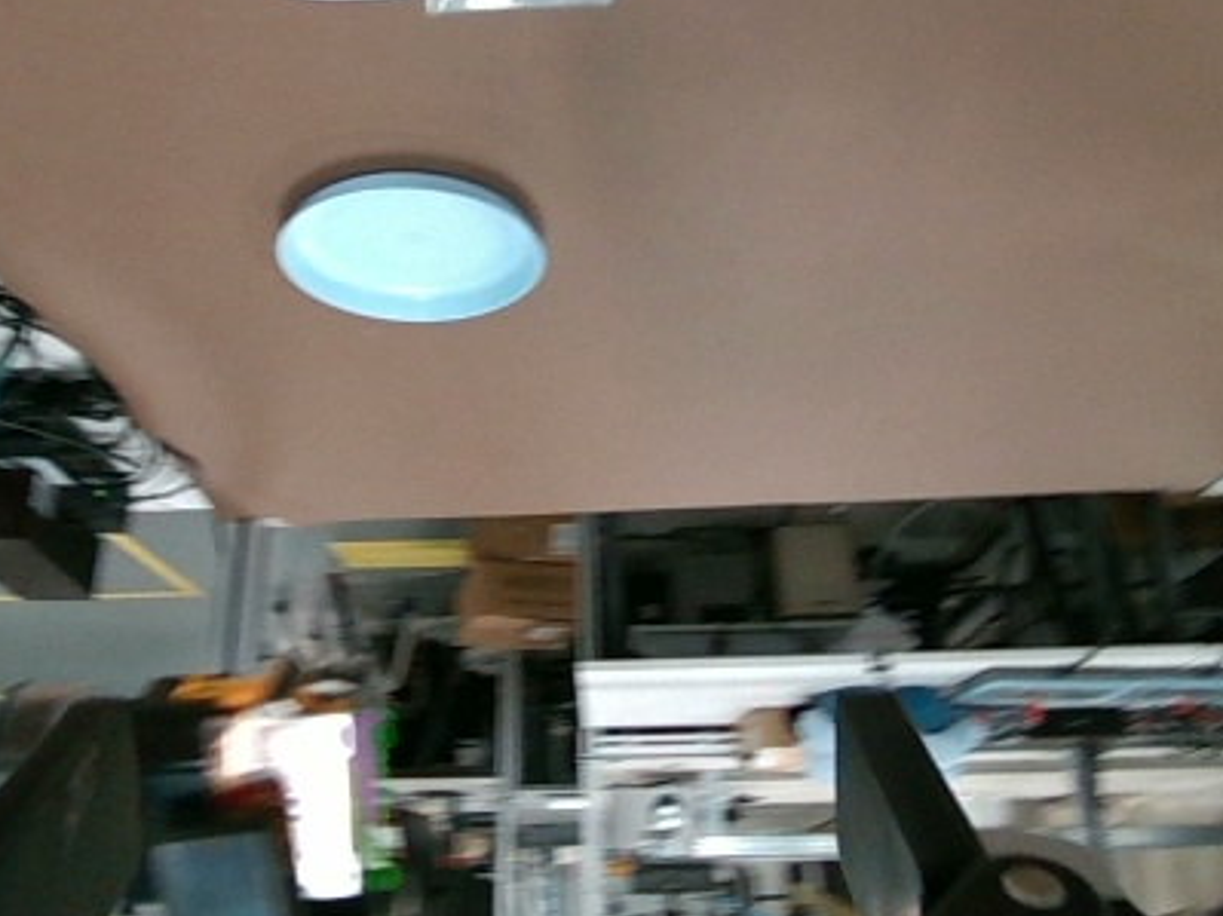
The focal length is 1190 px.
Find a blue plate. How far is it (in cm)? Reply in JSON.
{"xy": [409, 243], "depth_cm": 83.8}
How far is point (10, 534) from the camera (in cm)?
112.4
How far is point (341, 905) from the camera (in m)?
0.34
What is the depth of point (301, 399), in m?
1.09
